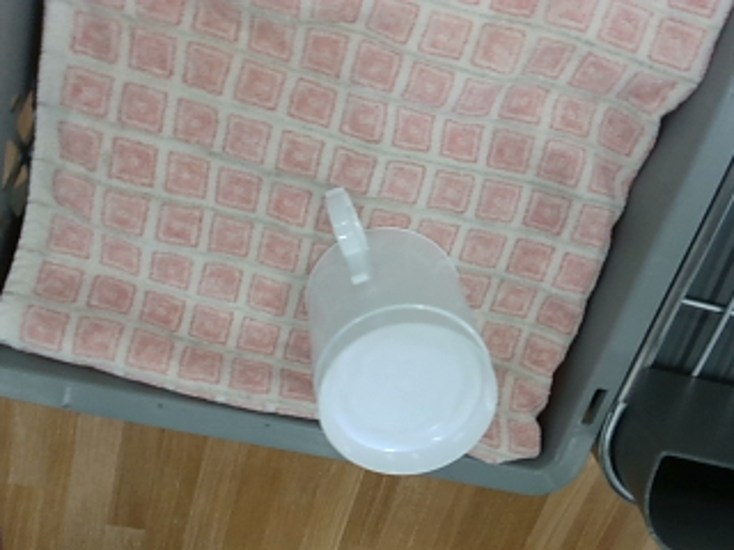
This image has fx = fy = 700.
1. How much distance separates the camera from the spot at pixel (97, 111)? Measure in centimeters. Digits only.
28.7
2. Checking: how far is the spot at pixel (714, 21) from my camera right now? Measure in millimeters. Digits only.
274
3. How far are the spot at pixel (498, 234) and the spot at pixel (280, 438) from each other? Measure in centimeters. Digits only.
13.6
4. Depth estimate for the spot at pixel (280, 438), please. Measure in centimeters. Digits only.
32.2
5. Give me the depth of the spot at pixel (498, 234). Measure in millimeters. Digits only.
314
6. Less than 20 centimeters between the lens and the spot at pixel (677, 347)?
No.
